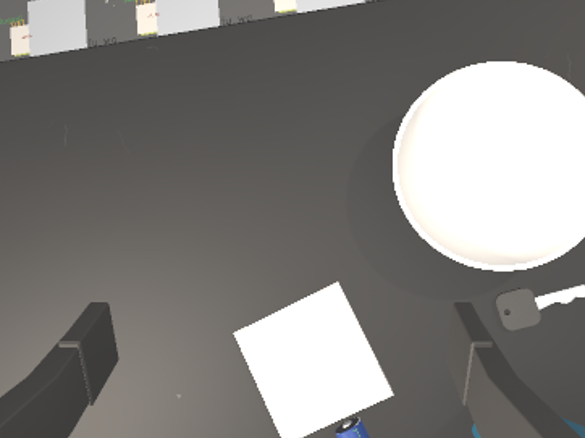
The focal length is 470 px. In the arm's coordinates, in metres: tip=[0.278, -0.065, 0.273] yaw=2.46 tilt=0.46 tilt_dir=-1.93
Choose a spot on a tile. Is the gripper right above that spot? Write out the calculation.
Tile: at (312, 364)
Spot straight below the gripper: (339, 274)
Error right in the picture ≈ -0.018 m
Error up in the picture ≈ -0.059 m
Picture right, in the arm's axes = (cos(yaw), sin(yaw)) = (cos(2.46), sin(2.46)) = (-0.777, 0.630)
Picture up, in the arm's axes = (-sin(yaw), cos(yaw)) = (-0.630, -0.777)
Move = error right * picture right + error up * picture up = -0.018 * (-0.777, 0.630) + (-0.059) * (-0.630, -0.777) = (0.051, 0.035) m
Goal = tip + move = (0.278, -0.065) + (0.051, 0.035) = (0.329, -0.030) m
Length of the move = sqrt(0.051^2 + 0.035^2) = 0.062 m
Lined up (within 0.02 m)? 0.062 >= 0.02, so no
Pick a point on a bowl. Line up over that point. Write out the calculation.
Bowl: at (503, 165)
Spot straight below the gripper: (339, 274)
Error right in the picture ≈ 0.105 m
Error up in the picture ≈ 0.070 m
Picture right, in the arm's axes = (cos(yaw), sin(yaw)) = (cos(2.46), sin(2.46)) = (-0.777, 0.630)
Picture up, in the arm's axes = (-sin(yaw), cos(yaw)) = (-0.630, -0.777)
Move = error right * picture right + error up * picture up = 0.105 * (-0.777, 0.630) + 0.070 * (-0.630, -0.777) = (-0.126, 0.012) m
Goal = tip + move = (0.278, -0.065) + (-0.126, 0.012) = (0.152, -0.053) m
Length of the move = sqrt((-0.126)^2 + 0.012^2) = 0.127 m
Lined up before the move (within 0.02 m)? 0.127 >= 0.02, so no
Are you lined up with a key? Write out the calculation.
Key: at (530, 304)
Spot straight below the gripper: (339, 274)
Error right in the picture ≈ 0.121 m
Error up in the picture ≈ -0.017 m
Picture right, in the arm's axes = (cos(yaw), sin(yaw)) = (cos(2.46), sin(2.46)) = (-0.777, 0.630)
Picture up, in the arm's axes = (-sin(yaw), cos(yaw)) = (-0.630, -0.777)
Move = error right * picture right + error up * picture up = 0.121 * (-0.777, 0.630) + (-0.017) * (-0.630, -0.777) = (-0.083, 0.089) m
Goal = tip + move = (0.278, -0.065) + (-0.083, 0.089) = (0.195, 0.024) m
Length of the move = sqrt((-0.083)^2 + 0.089^2) = 0.122 m
Lined up (within 0.02 m)? 0.122 >= 0.02, so no
